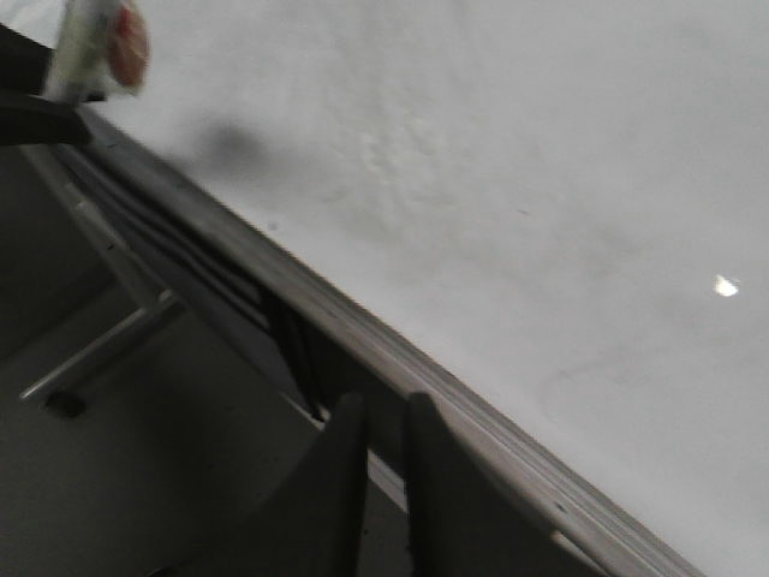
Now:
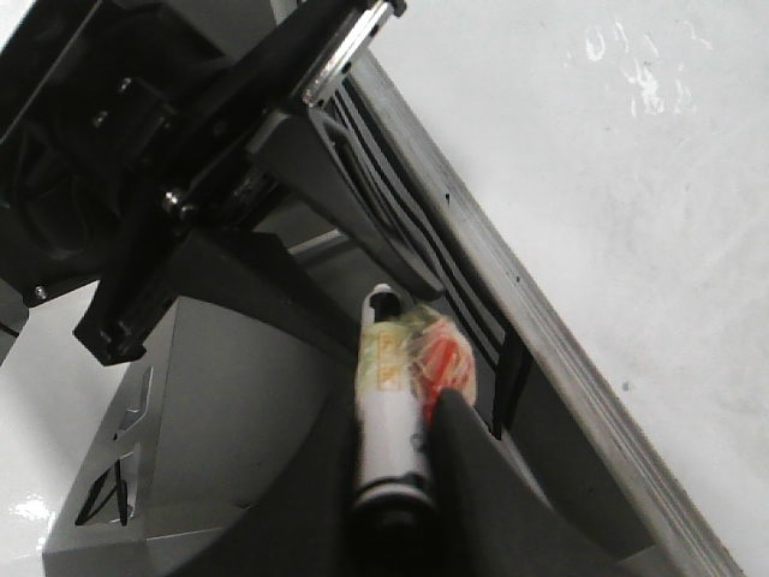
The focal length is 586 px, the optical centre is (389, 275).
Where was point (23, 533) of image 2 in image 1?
out of view
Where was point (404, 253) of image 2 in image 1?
moved
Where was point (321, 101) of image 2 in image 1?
moved
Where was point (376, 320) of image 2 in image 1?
moved
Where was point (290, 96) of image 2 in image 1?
out of view
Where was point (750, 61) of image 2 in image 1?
out of view
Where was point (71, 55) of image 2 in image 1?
moved
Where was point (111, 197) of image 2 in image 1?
moved
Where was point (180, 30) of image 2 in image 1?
moved
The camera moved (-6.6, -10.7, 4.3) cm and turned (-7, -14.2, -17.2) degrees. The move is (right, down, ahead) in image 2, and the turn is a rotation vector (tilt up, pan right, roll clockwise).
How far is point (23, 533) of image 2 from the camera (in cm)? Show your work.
Match in image 1: out of view, so can't triangulate
Estimated depth ≈ 42.4 cm
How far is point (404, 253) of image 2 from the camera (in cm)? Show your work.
Match in image 1: it moved, so can't triangulate
Estimated depth ≈ 17.0 cm
